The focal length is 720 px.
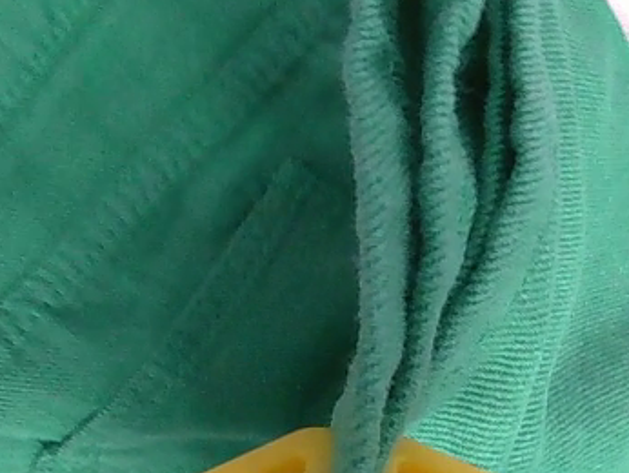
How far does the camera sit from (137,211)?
0.222 meters

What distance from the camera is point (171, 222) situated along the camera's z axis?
22.5 centimetres

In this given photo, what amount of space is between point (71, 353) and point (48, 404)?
16 millimetres

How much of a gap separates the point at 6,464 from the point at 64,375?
0.033 metres

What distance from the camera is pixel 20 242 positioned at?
216mm

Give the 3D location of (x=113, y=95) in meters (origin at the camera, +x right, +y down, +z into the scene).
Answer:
(-0.060, -0.042, 0.215)

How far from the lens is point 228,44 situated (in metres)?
0.221

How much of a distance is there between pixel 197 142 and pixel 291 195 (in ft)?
0.112

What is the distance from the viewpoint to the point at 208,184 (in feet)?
0.740

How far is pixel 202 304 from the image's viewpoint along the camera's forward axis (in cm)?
22.9

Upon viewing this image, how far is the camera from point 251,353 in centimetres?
23.4

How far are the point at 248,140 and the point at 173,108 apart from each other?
0.082 ft

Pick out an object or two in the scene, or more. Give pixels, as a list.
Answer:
- pants (451, 130)

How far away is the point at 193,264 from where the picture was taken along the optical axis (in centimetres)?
22.9

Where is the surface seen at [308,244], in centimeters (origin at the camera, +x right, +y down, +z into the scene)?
(-0.2, 0.3, 23.5)
